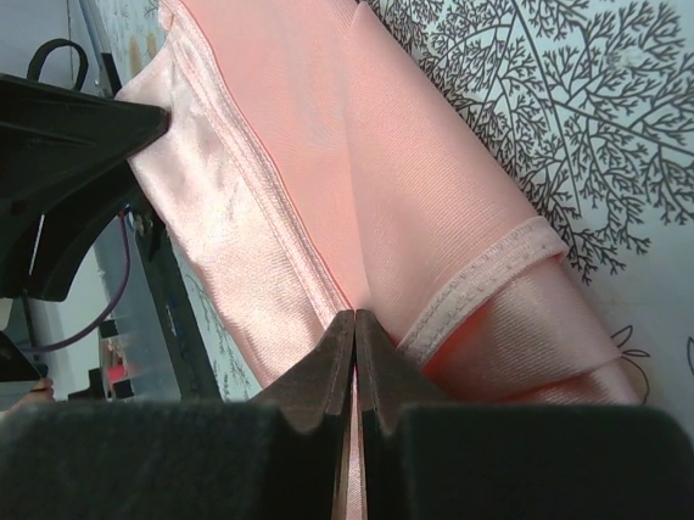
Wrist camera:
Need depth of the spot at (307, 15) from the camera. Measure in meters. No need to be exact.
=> 0.14 meters.
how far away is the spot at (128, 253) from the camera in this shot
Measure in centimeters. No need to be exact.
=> 53 centimeters.
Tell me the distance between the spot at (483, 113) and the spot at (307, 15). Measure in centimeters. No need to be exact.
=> 7 centimeters.
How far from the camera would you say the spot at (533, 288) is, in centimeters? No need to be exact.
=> 9 centimeters.
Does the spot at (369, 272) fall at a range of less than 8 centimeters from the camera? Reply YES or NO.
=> NO.
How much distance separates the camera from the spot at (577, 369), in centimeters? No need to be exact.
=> 9 centimeters.
